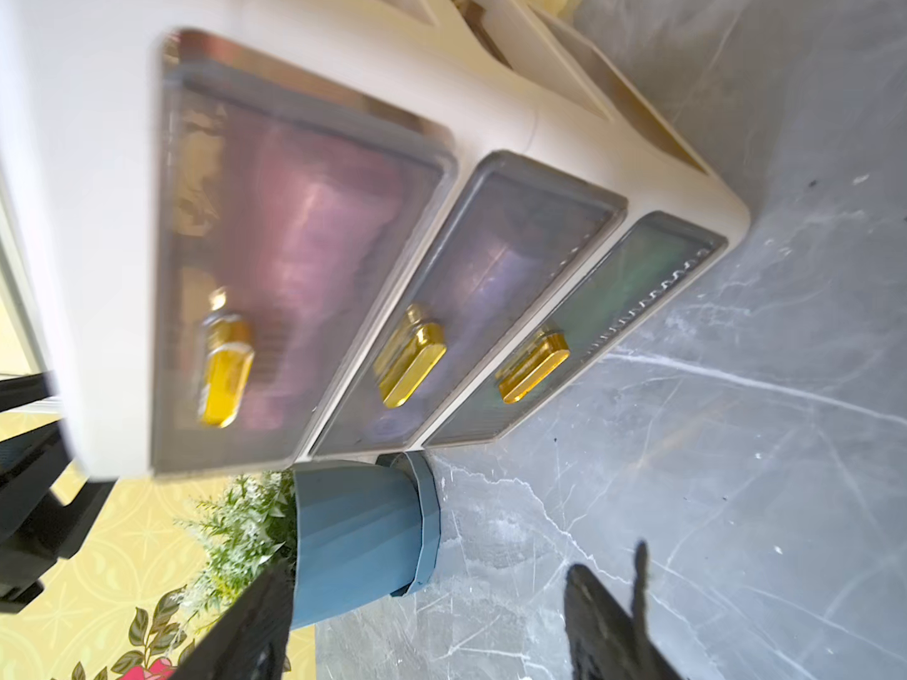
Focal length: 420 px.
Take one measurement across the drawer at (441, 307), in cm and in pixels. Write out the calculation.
True size ≈ 13.9 cm
Edge pixels: (325, 429), (567, 175)
Size in pixels = √((567 - 325)² + (429 - 175)²) = 351 px
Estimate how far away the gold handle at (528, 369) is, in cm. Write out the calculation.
True size ≈ 4.5 cm
Edge pixels: (501, 395), (563, 336)
Size in pixels = √((563 - 501)² + (395 - 336)²) = 86 px
Depth = focal length · true size / size in pixels = 420 · 4.5 / 86 = 22.0 cm
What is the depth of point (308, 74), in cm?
9.6
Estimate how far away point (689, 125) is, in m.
0.224
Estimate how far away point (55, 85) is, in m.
0.082
